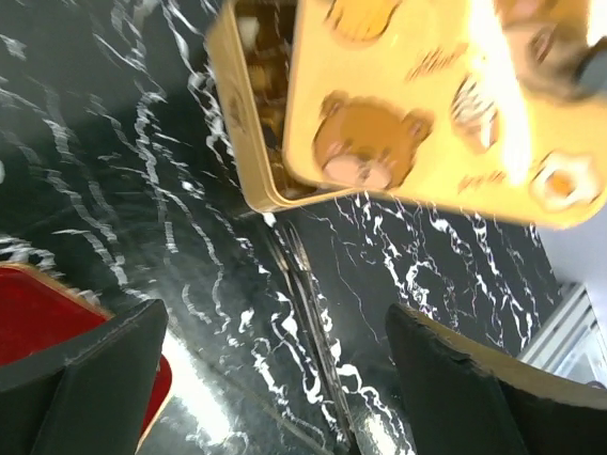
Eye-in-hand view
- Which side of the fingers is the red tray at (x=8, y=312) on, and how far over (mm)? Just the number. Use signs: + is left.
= +198
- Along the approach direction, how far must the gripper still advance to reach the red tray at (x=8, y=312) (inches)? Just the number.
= 3.2
